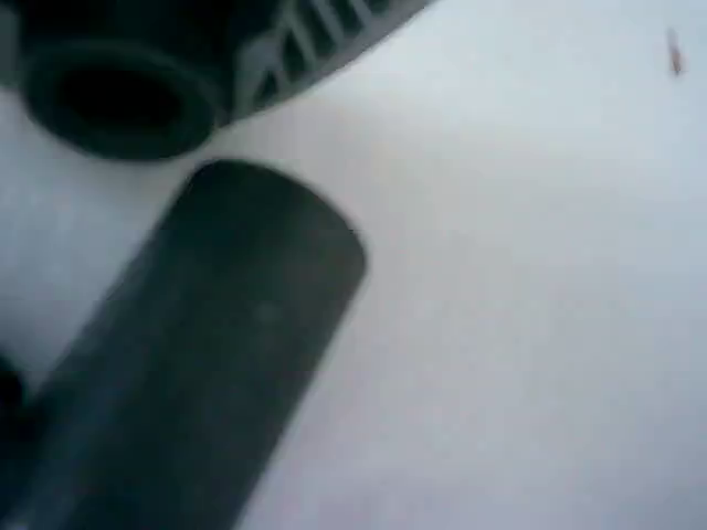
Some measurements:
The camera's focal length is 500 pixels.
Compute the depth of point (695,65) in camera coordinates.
4.3 inches
